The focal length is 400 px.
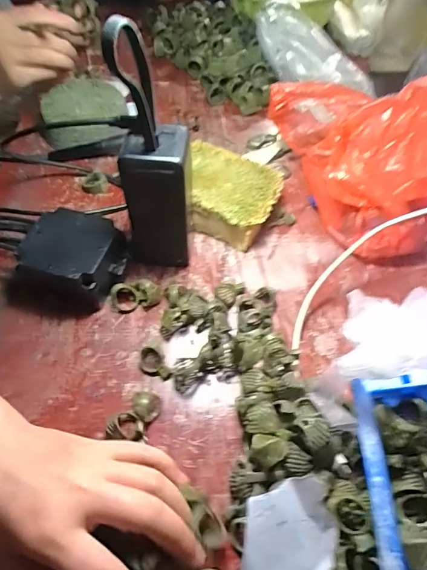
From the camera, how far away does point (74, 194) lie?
0.47 m

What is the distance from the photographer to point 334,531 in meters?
0.25

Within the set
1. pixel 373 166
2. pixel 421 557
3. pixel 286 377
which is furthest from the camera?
pixel 373 166

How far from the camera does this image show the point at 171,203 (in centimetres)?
34.5

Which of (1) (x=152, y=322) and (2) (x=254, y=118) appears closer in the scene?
(1) (x=152, y=322)

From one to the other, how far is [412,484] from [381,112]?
0.31m

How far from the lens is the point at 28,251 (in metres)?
0.36

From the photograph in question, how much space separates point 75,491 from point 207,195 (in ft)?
0.94

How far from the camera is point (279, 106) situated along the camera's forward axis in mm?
438

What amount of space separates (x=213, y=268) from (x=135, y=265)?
0.266ft

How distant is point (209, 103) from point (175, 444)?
47.6cm

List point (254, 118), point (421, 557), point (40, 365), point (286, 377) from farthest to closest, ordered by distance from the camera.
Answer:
1. point (254, 118)
2. point (40, 365)
3. point (286, 377)
4. point (421, 557)

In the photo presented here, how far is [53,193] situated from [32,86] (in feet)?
0.38

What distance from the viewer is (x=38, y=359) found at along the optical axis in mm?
348

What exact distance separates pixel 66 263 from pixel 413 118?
0.34 meters

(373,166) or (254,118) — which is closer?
(373,166)

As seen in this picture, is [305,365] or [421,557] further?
[305,365]

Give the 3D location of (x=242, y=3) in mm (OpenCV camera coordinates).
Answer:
(47, -456, 643)

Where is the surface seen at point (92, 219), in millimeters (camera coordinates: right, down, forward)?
(-114, -61, 375)

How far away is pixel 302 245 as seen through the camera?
433mm

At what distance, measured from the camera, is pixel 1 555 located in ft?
0.76

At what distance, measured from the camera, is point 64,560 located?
0.699 feet

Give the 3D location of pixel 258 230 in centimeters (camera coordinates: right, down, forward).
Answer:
(5.0, -6.1, 43.9)
